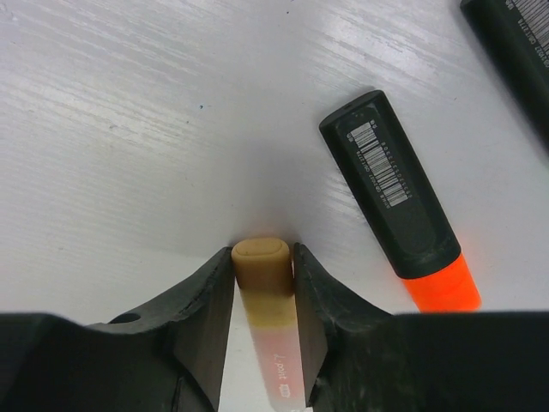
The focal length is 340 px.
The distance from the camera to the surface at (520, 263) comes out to 154 millimeters.
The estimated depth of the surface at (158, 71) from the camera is 111 millimeters.
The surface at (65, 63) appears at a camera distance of 109 millimeters.
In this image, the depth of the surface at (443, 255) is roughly 130 millimeters.
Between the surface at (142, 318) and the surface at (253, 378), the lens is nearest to the surface at (142, 318).
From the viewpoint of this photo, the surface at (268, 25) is 104 millimeters away.
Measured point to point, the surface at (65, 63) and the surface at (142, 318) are 89 millimeters apart.
